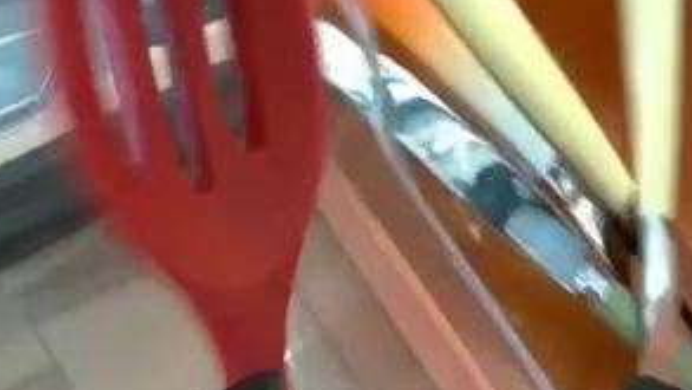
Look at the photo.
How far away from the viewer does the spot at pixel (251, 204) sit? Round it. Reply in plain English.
About 15 cm.
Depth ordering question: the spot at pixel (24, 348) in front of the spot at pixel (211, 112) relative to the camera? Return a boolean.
False
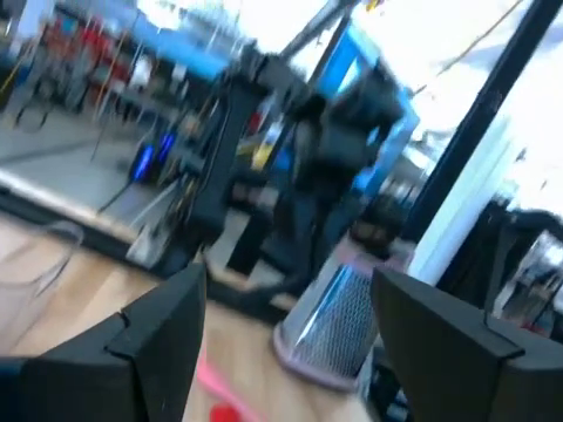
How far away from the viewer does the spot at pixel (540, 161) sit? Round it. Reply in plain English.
About 390 cm.
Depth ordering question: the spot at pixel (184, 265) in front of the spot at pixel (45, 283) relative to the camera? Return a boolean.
False
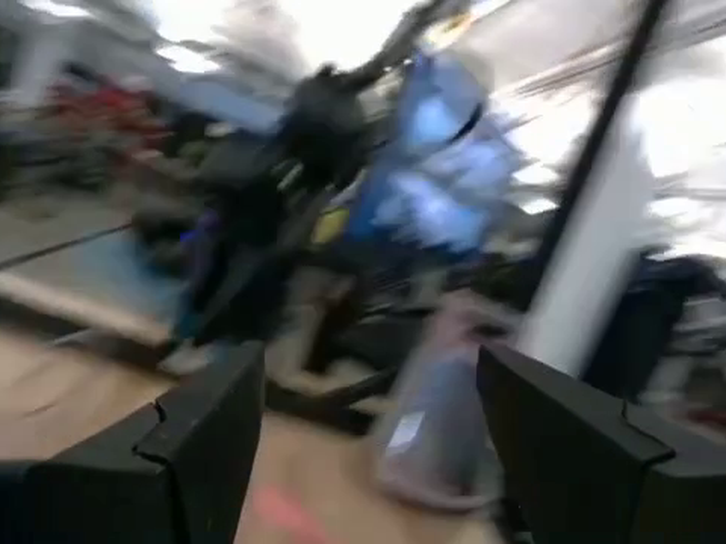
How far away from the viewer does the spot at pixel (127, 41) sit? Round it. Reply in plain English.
About 459 cm.
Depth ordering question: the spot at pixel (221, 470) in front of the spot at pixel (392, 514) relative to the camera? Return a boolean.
True
